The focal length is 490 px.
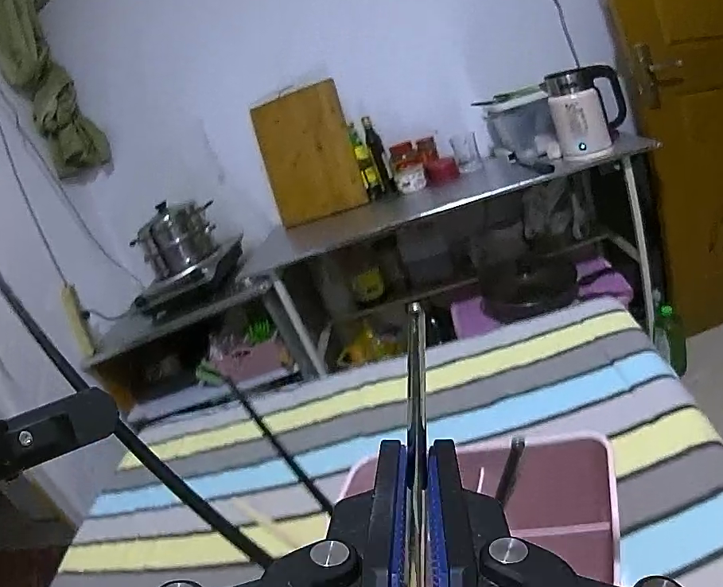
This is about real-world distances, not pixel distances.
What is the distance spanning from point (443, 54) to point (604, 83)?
56.6 cm

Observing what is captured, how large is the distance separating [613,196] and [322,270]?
988mm

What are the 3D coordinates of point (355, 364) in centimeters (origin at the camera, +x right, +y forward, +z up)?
(-1.9, 157.2, -22.9)

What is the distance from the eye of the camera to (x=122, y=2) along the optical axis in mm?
1431

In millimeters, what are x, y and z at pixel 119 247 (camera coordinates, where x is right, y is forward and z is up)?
(-953, 1760, 192)

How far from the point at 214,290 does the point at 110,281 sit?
58.7cm

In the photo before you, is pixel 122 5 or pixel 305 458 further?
pixel 122 5

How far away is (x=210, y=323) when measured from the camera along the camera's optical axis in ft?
4.950

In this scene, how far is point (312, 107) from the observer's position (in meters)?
1.519

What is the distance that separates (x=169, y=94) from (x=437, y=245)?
1.098 meters

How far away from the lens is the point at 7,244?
1.224 meters

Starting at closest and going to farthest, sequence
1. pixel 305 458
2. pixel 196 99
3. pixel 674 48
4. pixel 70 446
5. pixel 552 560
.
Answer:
pixel 552 560 → pixel 70 446 → pixel 305 458 → pixel 674 48 → pixel 196 99

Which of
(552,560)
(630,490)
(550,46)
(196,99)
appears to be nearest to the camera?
(552,560)

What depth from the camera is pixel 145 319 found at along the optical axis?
1.486 m

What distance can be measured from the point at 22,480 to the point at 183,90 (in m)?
1.686

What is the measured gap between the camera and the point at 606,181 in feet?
4.819

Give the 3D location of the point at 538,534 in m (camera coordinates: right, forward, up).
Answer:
(0.084, 0.205, -0.116)

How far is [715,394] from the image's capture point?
3.721 feet

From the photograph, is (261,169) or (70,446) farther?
(261,169)

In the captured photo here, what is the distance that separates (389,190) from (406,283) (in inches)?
12.44

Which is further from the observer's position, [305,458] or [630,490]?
[305,458]

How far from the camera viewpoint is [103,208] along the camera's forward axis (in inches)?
68.07

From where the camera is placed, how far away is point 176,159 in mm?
1656
